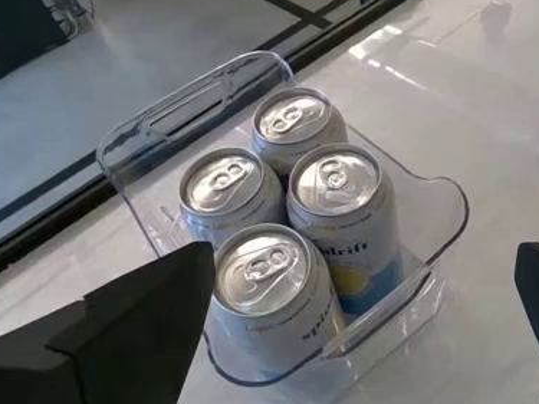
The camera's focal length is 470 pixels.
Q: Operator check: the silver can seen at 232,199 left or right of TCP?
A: My answer: left.
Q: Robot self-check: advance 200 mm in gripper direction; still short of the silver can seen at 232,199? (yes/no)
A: No
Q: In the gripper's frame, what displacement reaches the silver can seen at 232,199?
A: You'd move 70 mm left, 50 mm down and 167 mm forward.
